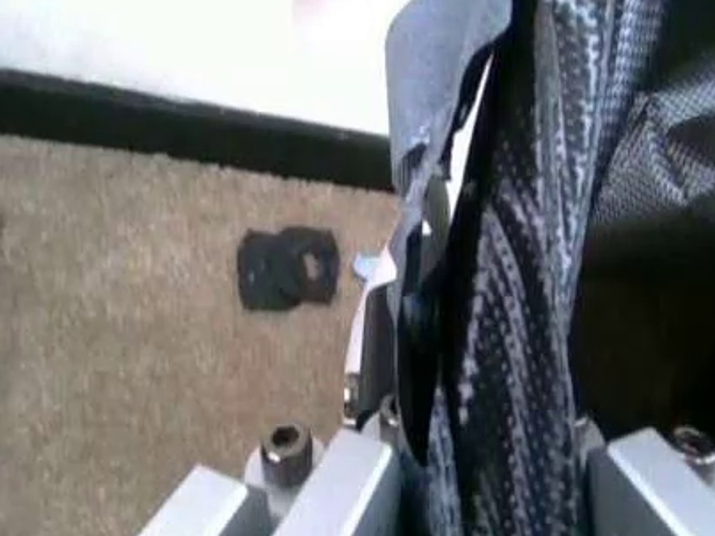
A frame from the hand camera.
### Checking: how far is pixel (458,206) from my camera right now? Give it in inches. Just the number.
3.5

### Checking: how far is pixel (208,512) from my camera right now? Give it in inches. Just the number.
3.0

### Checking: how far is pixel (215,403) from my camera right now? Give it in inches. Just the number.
17.1

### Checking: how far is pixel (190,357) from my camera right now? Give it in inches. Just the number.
17.5

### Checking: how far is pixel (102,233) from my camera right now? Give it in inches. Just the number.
18.4

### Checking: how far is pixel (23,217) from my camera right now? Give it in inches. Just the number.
17.9

